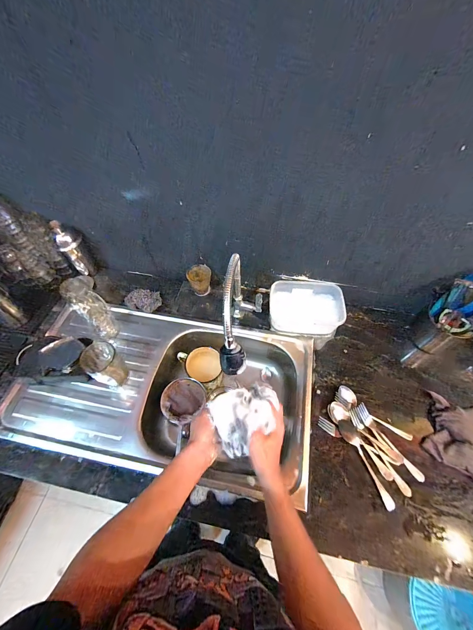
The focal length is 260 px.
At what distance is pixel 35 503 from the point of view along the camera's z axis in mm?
1220

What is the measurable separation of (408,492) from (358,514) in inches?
4.60

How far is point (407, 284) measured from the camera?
71.8cm

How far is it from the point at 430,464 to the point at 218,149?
2.782 feet

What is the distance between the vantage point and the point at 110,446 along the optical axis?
0.606 meters

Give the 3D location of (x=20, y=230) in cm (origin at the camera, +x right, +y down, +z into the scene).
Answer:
(-64.4, -25.3, 77.3)

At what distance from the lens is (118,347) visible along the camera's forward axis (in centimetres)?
71.7

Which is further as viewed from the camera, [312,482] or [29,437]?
[29,437]

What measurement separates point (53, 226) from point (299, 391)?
0.809 metres

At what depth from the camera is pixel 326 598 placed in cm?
33.2

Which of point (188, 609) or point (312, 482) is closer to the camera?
point (188, 609)

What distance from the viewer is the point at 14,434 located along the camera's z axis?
0.605 meters

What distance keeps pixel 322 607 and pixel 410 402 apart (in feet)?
1.544

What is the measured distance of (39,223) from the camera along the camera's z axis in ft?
2.525

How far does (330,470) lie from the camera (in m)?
0.560

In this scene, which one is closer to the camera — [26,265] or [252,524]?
[252,524]

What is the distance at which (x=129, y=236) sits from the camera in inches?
30.98

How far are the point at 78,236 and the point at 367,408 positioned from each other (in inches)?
36.11

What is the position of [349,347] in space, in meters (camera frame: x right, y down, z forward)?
(0.314, 0.089, 0.717)

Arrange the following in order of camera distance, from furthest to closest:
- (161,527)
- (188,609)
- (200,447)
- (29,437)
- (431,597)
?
(431,597) → (29,437) → (200,447) → (161,527) → (188,609)

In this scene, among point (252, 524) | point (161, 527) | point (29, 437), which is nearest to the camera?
point (161, 527)

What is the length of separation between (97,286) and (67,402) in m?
0.378

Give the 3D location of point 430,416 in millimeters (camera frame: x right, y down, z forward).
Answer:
(461, 242, 616)
